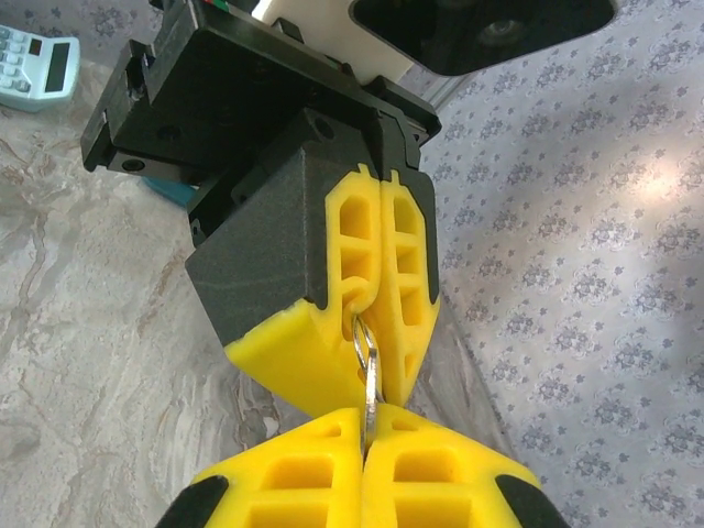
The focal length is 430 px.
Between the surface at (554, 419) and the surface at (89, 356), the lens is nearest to the surface at (89, 356).
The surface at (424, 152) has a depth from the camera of 93.9 cm.
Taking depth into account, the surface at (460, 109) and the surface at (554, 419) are 60.7 cm apart.
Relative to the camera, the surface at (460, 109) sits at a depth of 87.7 cm.
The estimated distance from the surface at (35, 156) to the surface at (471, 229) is 68.1 cm.
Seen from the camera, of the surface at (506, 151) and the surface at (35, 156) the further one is the surface at (506, 151).
